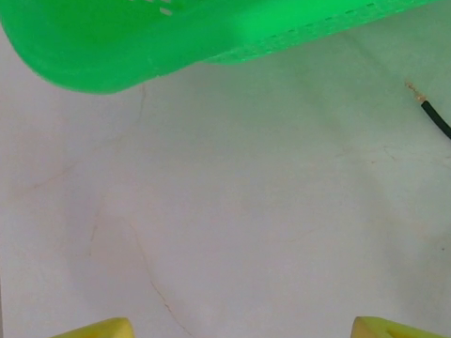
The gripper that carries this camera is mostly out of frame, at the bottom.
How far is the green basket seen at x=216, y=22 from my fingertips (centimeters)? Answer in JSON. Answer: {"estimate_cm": 8.4}
